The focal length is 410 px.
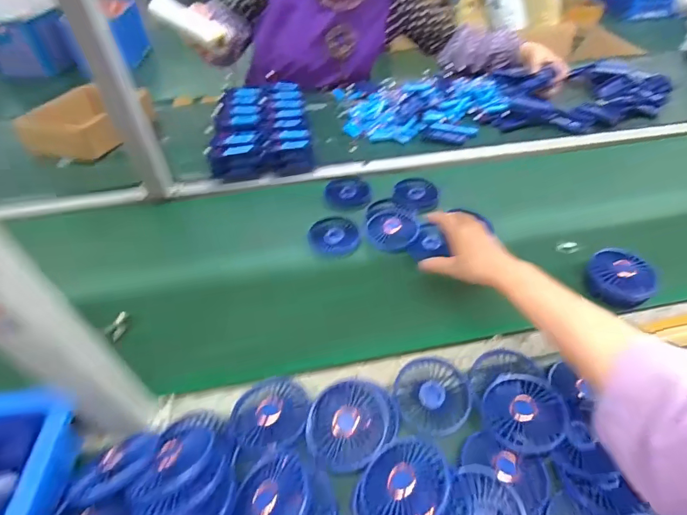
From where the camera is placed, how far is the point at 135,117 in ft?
2.217

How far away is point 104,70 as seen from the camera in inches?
23.37

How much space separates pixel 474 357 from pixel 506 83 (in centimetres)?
68.4

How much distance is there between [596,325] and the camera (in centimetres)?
37.8

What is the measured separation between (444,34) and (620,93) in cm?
44.7

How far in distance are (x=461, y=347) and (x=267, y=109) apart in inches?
26.17

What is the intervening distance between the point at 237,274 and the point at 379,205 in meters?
0.263

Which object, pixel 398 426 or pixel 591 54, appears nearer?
pixel 398 426

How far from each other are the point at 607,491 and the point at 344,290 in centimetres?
46.6

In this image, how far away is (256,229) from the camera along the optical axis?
2.326 feet

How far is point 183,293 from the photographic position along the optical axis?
2.031 feet

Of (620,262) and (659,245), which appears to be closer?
(620,262)

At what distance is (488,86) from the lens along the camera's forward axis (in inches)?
35.81

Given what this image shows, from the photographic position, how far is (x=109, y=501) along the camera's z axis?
0.416 metres

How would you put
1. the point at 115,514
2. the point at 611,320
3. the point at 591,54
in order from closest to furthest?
1. the point at 611,320
2. the point at 115,514
3. the point at 591,54

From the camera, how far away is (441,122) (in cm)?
87.0

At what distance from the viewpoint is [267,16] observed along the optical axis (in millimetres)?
924

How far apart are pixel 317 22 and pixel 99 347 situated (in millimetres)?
834

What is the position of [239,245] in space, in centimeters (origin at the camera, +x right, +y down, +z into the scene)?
(-16.9, -2.1, 69.0)

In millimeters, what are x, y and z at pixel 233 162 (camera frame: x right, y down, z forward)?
(-209, -184, 797)

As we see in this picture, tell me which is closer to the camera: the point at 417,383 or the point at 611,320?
the point at 611,320

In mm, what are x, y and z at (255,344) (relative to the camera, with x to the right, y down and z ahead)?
(-139, 138, 678)

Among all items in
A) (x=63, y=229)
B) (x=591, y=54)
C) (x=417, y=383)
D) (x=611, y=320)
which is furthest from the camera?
(x=591, y=54)
